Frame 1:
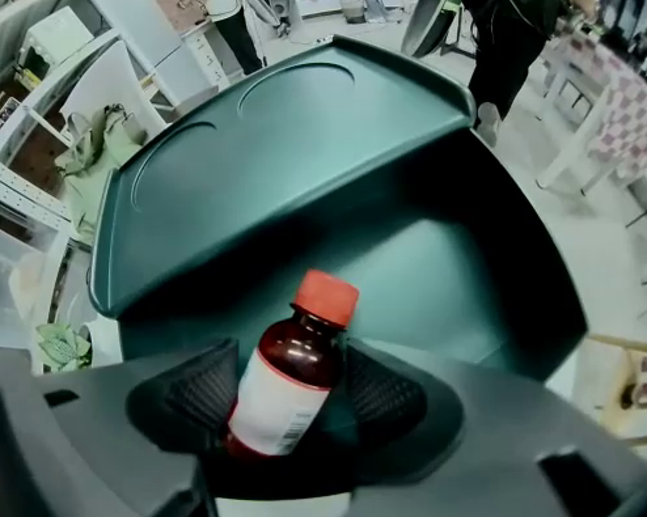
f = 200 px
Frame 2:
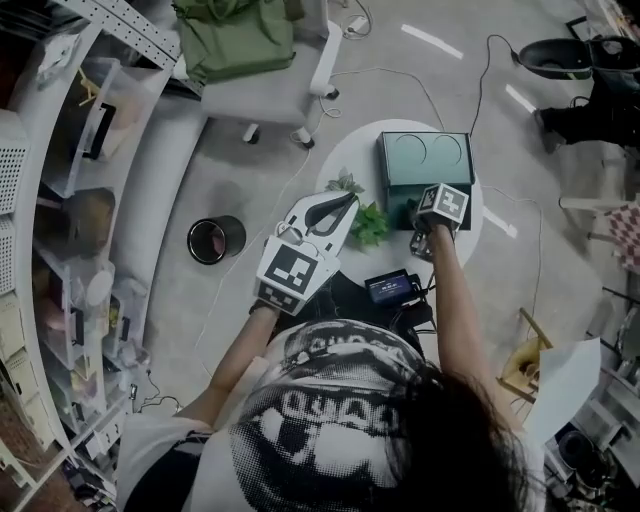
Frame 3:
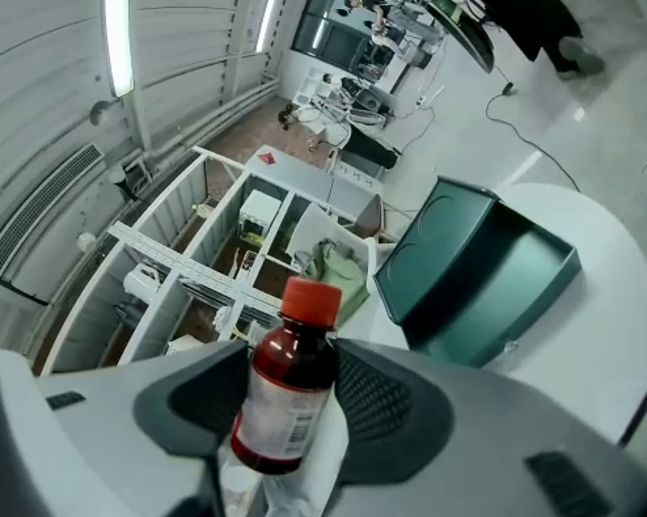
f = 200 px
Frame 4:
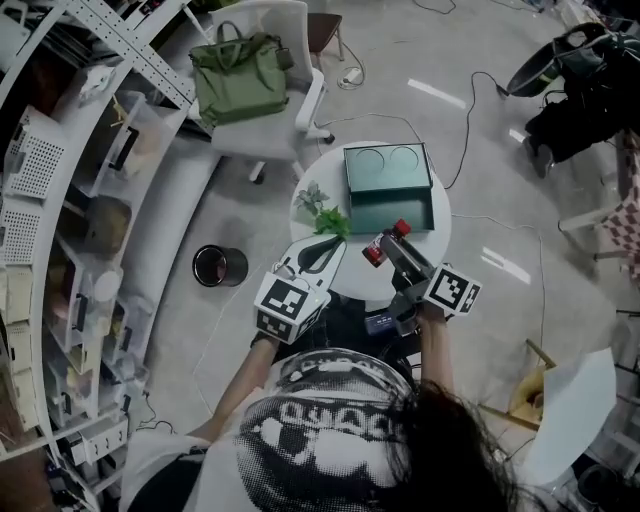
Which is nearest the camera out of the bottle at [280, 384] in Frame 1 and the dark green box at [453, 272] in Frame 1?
bottle

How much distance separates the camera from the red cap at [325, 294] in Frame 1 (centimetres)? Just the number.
9.5

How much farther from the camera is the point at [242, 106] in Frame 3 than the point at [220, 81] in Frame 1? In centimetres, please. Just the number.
127.0

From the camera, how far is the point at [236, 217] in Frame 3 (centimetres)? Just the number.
180.6

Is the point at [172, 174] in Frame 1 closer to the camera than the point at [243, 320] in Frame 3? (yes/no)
Yes.

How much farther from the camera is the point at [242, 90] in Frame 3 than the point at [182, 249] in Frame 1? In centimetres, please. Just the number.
271.3

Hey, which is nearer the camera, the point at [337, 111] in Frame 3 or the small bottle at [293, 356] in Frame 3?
small bottle at [293, 356] in Frame 3

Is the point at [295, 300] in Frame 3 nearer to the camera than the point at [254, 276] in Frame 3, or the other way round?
point at [295, 300] in Frame 3

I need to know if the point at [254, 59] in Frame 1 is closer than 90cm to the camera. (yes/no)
No.

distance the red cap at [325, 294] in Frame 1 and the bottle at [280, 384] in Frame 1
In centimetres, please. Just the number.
4.4

